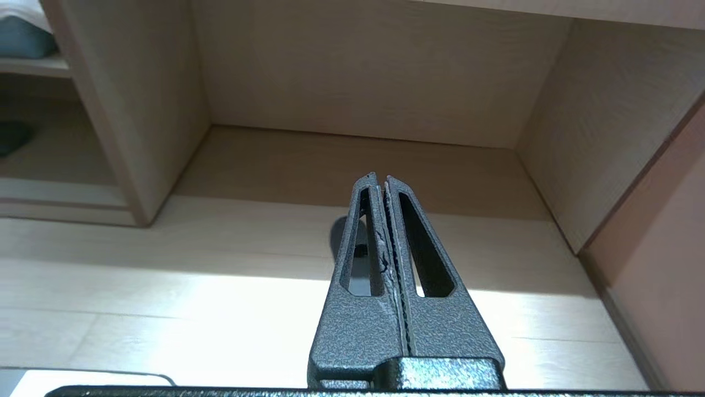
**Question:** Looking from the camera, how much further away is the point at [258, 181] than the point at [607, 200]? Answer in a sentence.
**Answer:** The point at [258, 181] sits deeper in the scene than the point at [607, 200], by 237 mm.

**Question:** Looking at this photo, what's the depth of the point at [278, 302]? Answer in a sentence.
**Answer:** The distance between the lens and the point at [278, 302] is 817 mm.

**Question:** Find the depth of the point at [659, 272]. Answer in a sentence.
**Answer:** The z-distance from the camera to the point at [659, 272] is 746 mm.

